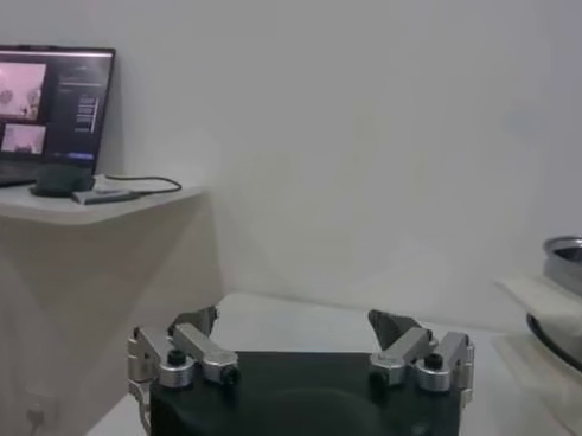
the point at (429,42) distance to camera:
642 mm.
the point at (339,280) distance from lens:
724 mm.
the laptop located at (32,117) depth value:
764 mm.
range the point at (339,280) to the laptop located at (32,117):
688 mm.
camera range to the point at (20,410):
953 mm.
